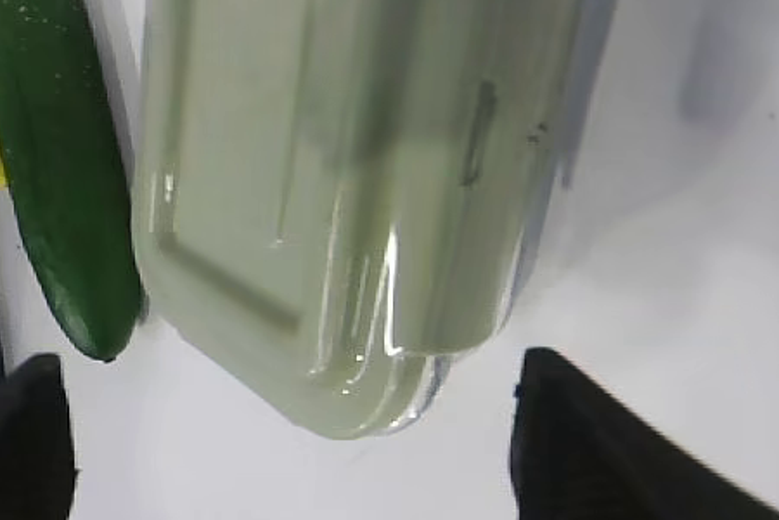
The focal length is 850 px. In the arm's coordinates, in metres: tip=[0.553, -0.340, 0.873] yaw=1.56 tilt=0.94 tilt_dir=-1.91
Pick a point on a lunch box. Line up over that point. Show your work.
Lunch box: pixel (343, 123)
Going straight down, the gripper lands at: (639, 301)
Error right in the picture ~ -0.025 m
Error up in the picture ~ 0.038 m
Picture right, in the arm's axes = (cos(yaw), sin(yaw)) = (cos(1.56), sin(1.56)) = (0.011, 1.000)
Picture up, in the arm's axes = (-sin(yaw), cos(yaw)) = (-1.000, 0.011)
Move = error right * picture right + error up * picture up = -0.025 * (0.011, 1.000) + 0.038 * (-1.000, 0.011) = (-0.038, -0.025) m
New position = tip + move = (0.553, -0.340) + (-0.038, -0.025) = (0.515, -0.365) m
Distance to move = sqrt((-0.038)**2 + (-0.025)**2) = 0.045 m
Lined up already (within 0.02 m)? 0.045 >= 0.02, so no
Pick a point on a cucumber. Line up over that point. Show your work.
Cucumber: pixel (52, 163)
Going straight down, the gripper lands at: (639, 301)
Error right in the picture ~ -0.214 m
Error up in the picture ~ 0.017 m
Picture right, in the arm's axes = (cos(yaw), sin(yaw)) = (cos(1.56), sin(1.56)) = (0.011, 1.000)
Picture up, in the arm's axes = (-sin(yaw), cos(yaw)) = (-1.000, 0.011)
Move = error right * picture right + error up * picture up = -0.214 * (0.011, 1.000) + 0.017 * (-1.000, 0.011) = (-0.019, -0.214) m
New position = tip + move = (0.553, -0.340) + (-0.019, -0.214) = (0.534, -0.554) m
Distance to move = sqrt((-0.019)**2 + (-0.214)**2) = 0.215 m
Lined up already (within 0.02 m)? 0.215 >= 0.02, so no
